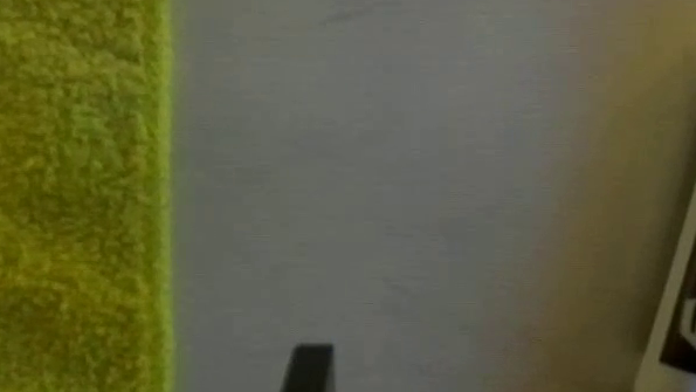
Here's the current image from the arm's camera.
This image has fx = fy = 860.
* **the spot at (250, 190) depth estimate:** 18.0 cm
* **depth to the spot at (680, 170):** 18.6 cm
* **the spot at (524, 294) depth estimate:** 18.4 cm
